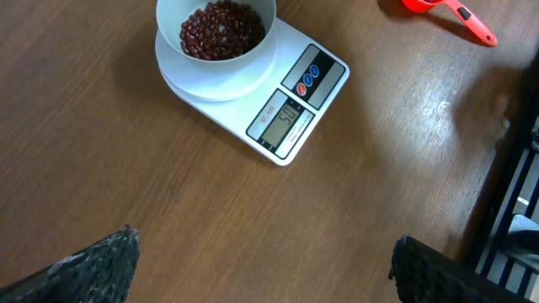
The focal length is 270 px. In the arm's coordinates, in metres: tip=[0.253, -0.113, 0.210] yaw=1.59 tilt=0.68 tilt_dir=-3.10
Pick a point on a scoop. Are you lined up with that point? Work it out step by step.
Scoop: pixel (483, 32)
Where the gripper would land if lowered straight down: (271, 225)
Error right in the picture: about 0.280 m
Error up in the picture: about 0.253 m
Picture right, in the arm's axes = (cos(yaw), sin(yaw)) = (cos(1.59), sin(1.59)) = (-0.019, 1.000)
Picture up, in the arm's axes = (-sin(yaw), cos(yaw)) = (-1.000, -0.019)
Move = error right * picture right + error up * picture up = 0.280 * (-0.019, 1.000) + 0.253 * (-1.000, -0.019) = (-0.258, 0.275) m
Goal = tip + move = (0.253, -0.113) + (-0.258, 0.275) = (-0.005, 0.162) m
Length of the move = sqrt((-0.258)^2 + 0.275^2) = 0.377 m
Lined up (within 0.02 m)? 0.377 >= 0.02, so no
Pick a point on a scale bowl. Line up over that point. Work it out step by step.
Scale bowl: pixel (171, 20)
Where the gripper would land if lowered straight down: (271, 225)
Error right in the picture: about -0.110 m
Error up in the picture: about 0.214 m
Picture right, in the arm's axes = (cos(yaw), sin(yaw)) = (cos(1.59), sin(1.59)) = (-0.019, 1.000)
Picture up, in the arm's axes = (-sin(yaw), cos(yaw)) = (-1.000, -0.019)
Move = error right * picture right + error up * picture up = -0.110 * (-0.019, 1.000) + 0.214 * (-1.000, -0.019) = (-0.212, -0.114) m
Goal = tip + move = (0.253, -0.113) + (-0.212, -0.114) = (0.041, -0.227) m
Length of the move = sqrt((-0.212)^2 + (-0.114)^2) = 0.241 m
Lined up before moving (within 0.02 m)? 0.241 >= 0.02, so no
